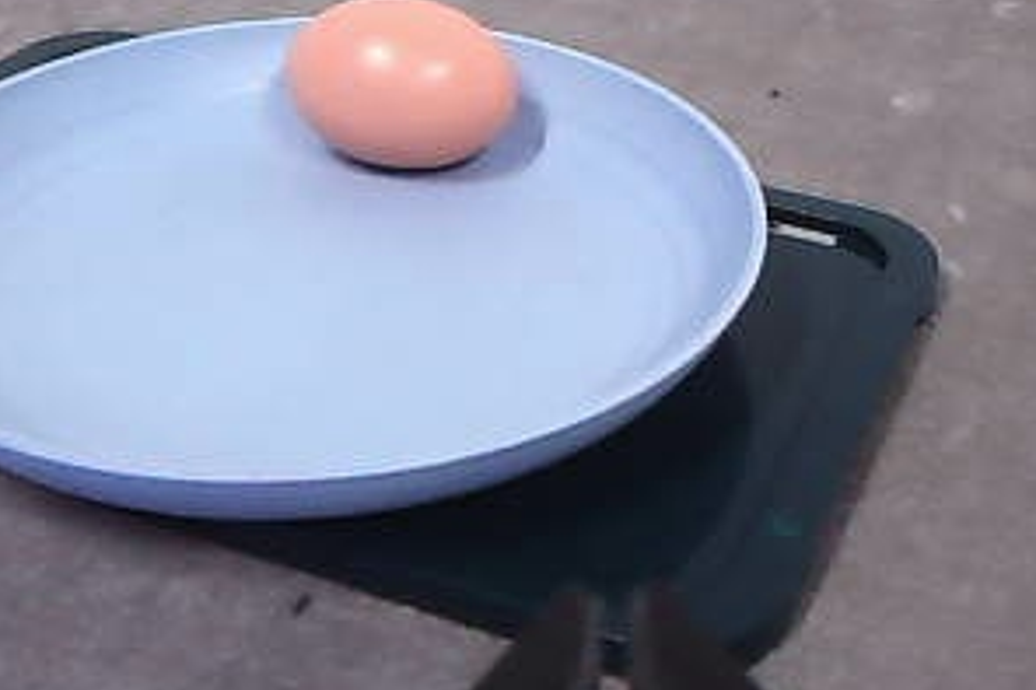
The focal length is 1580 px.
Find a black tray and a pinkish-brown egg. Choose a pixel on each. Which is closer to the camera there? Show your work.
Black tray: pixel (712, 499), depth ≈ 31.1 cm
Pinkish-brown egg: pixel (404, 78), depth ≈ 38.4 cm
Depths: 31.1 < 38.4
Closer to the camera: black tray
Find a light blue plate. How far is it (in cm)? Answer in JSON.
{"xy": [113, 271], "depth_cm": 36.4}
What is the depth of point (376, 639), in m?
0.284
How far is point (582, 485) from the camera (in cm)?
31.3
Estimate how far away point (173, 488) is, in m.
0.270
